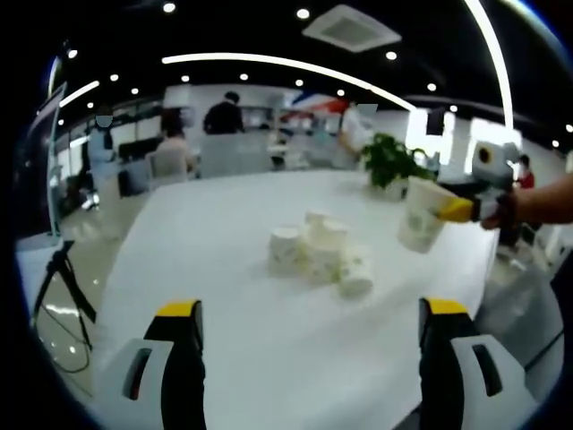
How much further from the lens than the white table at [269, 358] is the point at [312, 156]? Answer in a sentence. Behind the white table at [269, 358], at a greater camera distance, sits the point at [312, 156], by 2705 mm.
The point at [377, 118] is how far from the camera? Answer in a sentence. The z-distance from the camera to the point at [377, 118] is 5589 mm.
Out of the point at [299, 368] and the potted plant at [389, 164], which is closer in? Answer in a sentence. Of the two, the point at [299, 368] and the potted plant at [389, 164], the one nearest the camera is the point at [299, 368].
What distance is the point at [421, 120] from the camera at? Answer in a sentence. Seen from the camera, the point at [421, 120] lies at a depth of 4409 mm.
